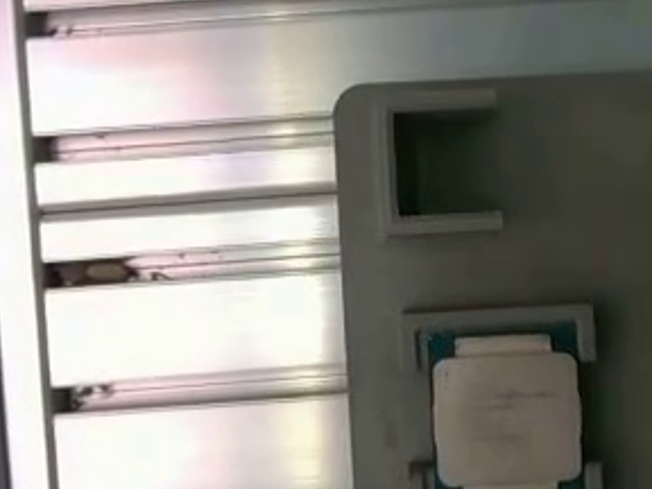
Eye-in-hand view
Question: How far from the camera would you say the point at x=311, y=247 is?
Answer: 0.287 m

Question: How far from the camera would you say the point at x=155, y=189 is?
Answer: 0.292 m

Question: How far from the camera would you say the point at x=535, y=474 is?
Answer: 0.259 m

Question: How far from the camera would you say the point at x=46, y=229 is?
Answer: 0.296 m

